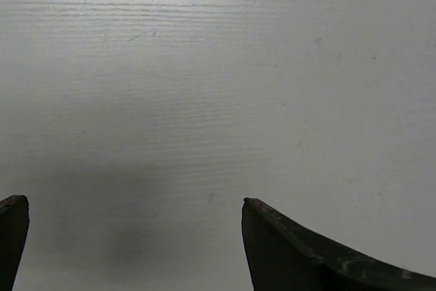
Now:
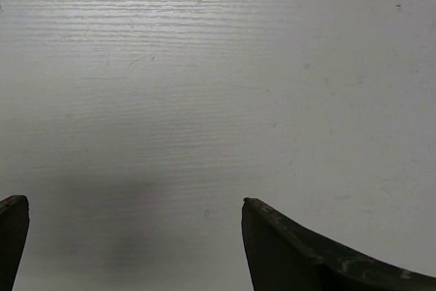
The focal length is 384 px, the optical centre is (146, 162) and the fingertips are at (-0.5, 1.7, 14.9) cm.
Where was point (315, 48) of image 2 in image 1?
[327, 21]
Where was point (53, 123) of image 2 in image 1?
[49, 104]
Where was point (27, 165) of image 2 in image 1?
[24, 149]
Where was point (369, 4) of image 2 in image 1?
out of view
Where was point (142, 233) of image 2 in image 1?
[144, 221]
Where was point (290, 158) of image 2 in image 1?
[299, 138]
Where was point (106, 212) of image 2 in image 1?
[107, 199]
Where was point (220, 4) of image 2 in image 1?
out of view
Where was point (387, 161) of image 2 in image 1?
[401, 141]
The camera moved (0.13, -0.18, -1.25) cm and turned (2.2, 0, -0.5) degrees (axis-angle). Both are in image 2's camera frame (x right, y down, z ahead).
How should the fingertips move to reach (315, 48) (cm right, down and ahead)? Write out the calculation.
Same point in image 1: (327, 21)
Lens distortion: small
Without the rotation = (327, 21) rotated by (-2.2, 0, 0.5) degrees = (326, 39)
Parallax in x = 326 − 315 = 11 px
Pixels from centre = 326 − 146 = 180 px
Depth = (focal length × move right − pixels from centre × move ahead) / parallax = (384 × 0.13 − 180 × (-1.25)) / 11 = (49.92 − (-225)) / 11 = 274.92 / 11 = 25.0 cm
Right of the camera = (x − centre x) × depth / focal length = (315 − 146) × 25.0 / 384 = 11.0 cm
Down from the camera = (y − centre y) × depth / focal length = (48 − 162) × 25.0 / 384 = -7.4 cm
From the fingertips = (right, down, depth) − fingertips = (11.0, -7.4, 25.0) − (-0.5, 1.7, 14.9) = (11.5, -9.1, 10.1) cm
Would the fingertips close on that exact spot? no
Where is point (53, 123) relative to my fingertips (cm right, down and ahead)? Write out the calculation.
Same point in image 1: (49, 104)
Lens distortion: small
Without the rotation = (49, 104) rotated by (-2.2, 0, 0.5) degrees = (50, 118)
Parallax in y = 118 − 123 = -5 px, too small to triangulate
Depth by eye ≈ 24.9 cm
Right of the camera = (x − centre x) × depth / focal length = (53 − 146) × 24.9 / 384 = -6.0 cm
Down from the camera = (y − centre y) × depth / focal length = (123 − 162) × 24.9 / 384 = -2.5 cm
From the fingertips = (right, down, depth) − fingertips = (-6.0, -2.5, 24.9) − (-0.5, 1.7, 14.9) = (-5.5, -4.2, 10.0) cm
Would the fingertips close on that exact spot? no
